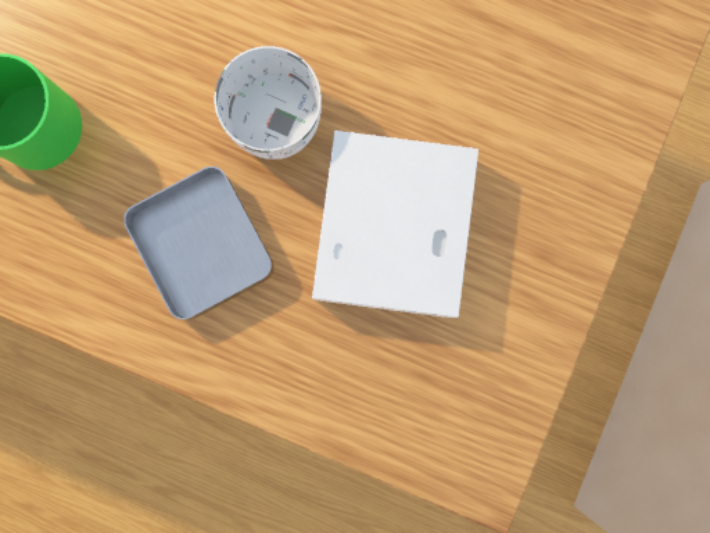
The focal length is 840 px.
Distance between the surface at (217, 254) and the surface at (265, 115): 5.9 inches
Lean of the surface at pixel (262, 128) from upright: 90 degrees
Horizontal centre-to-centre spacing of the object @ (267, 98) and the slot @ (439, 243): 8.4 inches
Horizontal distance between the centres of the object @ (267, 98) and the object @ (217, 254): 5.9 inches
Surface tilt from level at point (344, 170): 0 degrees
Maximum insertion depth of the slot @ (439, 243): 0.3 inches
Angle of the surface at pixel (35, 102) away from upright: 90 degrees
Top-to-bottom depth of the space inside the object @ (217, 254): 1.1 inches
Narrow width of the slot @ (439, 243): 0.5 inches
